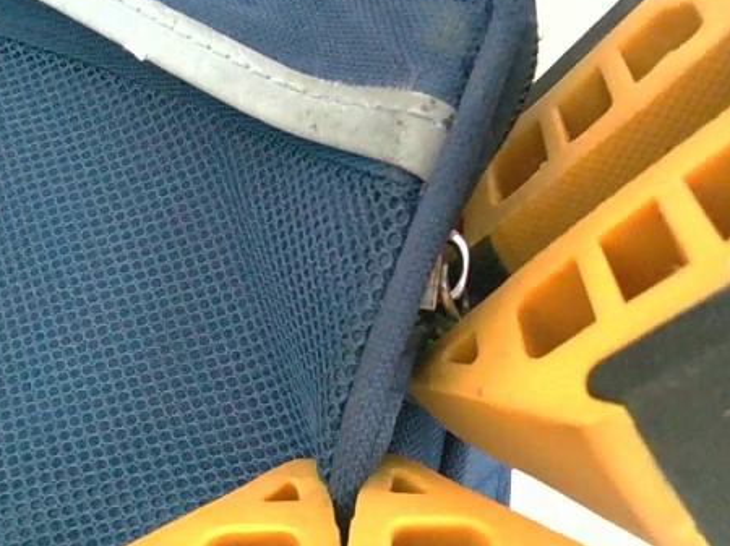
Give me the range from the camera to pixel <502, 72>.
Close to 3.0 inches.
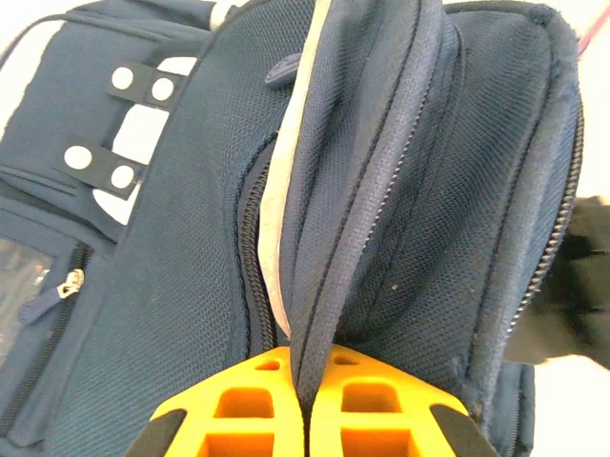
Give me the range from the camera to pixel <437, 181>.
Close to 3.3 inches.
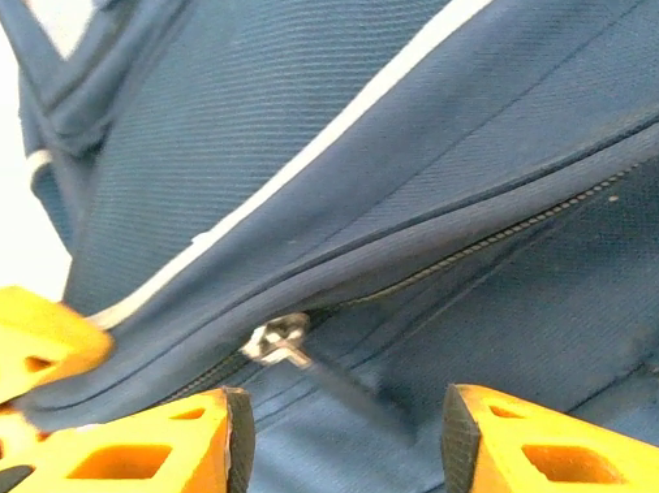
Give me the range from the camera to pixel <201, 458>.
Close to 2.7 inches.
